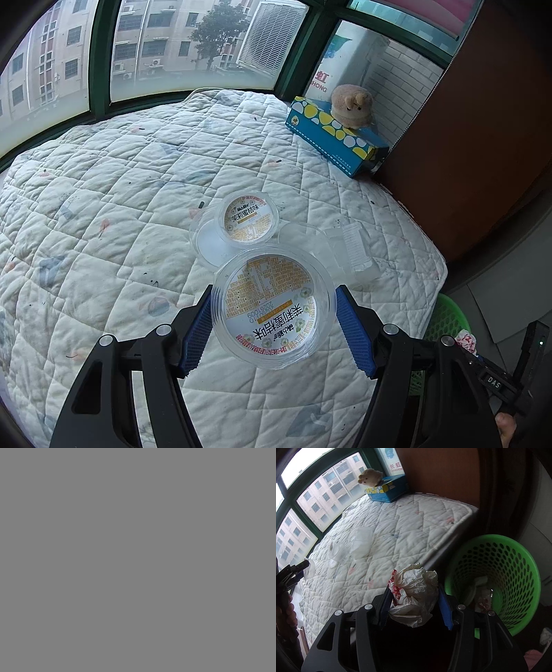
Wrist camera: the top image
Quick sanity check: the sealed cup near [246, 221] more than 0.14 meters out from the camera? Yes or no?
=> yes
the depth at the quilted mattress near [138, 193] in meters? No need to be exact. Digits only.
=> 0.25
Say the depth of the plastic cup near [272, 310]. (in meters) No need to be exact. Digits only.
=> 0.11
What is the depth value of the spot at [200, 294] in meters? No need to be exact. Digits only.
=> 0.20
